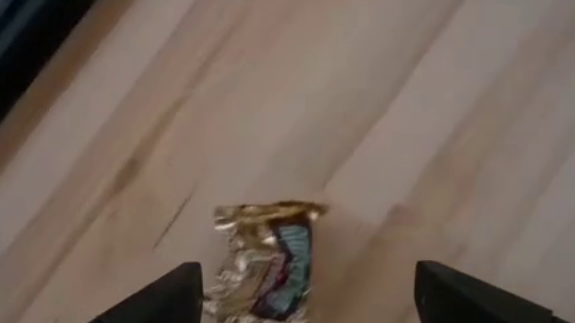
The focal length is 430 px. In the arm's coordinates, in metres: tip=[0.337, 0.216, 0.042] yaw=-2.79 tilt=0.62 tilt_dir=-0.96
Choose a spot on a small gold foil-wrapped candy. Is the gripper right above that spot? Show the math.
Small gold foil-wrapped candy: at (256, 298)
Spot straight below the gripper: (312, 288)
Gap right in the picture ~ -0.017 m
Gap up in the picture ~ -0.003 m
Picture right, in the arm's axes = (cos(yaw), sin(yaw)) = (cos(-2.79), sin(-2.79)) = (-0.939, -0.344)
Picture up, in the arm's axes = (-sin(yaw), cos(yaw)) = (0.344, -0.939)
Move = gap right * picture right + gap up * picture up = -0.017 * (-0.939, -0.344) + (-0.003) * (0.344, -0.939) = (0.015, 0.009) m
New position = tip + move = (0.337, 0.216) + (0.015, 0.009) = (0.352, 0.225) m
Length of the move = sqrt(0.015**2 + 0.009**2) = 0.017 m
Lined up (within 0.02 m)? 0.017 < 0.02, so yes
